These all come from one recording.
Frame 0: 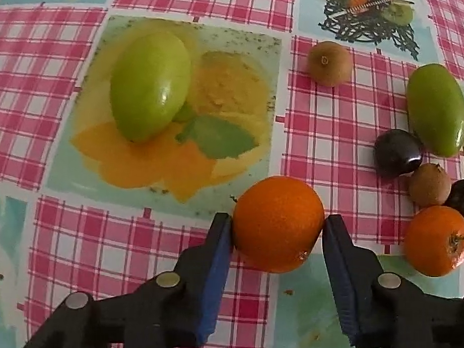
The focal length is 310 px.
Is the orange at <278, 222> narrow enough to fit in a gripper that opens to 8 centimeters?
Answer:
yes
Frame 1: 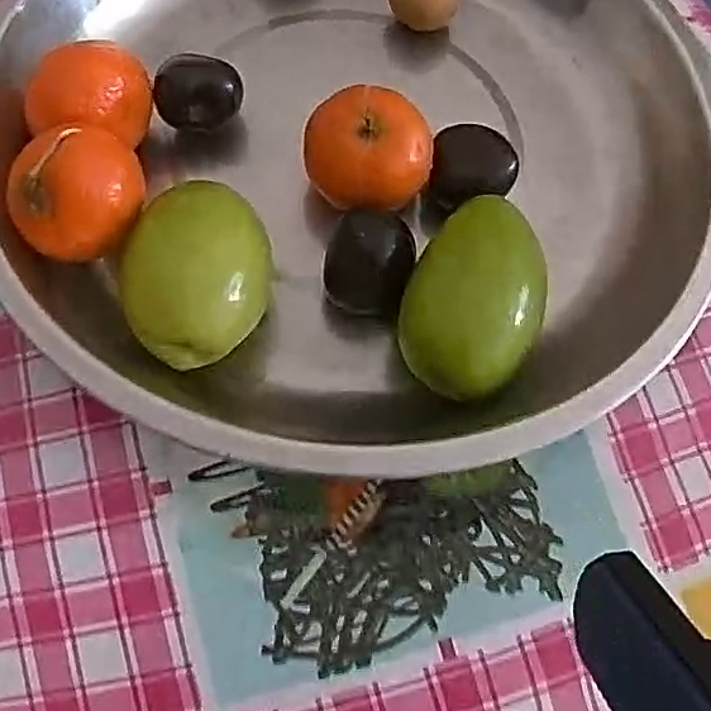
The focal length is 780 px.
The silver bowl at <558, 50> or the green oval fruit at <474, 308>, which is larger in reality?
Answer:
the silver bowl
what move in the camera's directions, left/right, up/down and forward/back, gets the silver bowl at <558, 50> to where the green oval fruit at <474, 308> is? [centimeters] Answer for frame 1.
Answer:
5.5 centimeters left; 9.2 centimeters down; 6.2 centimeters back
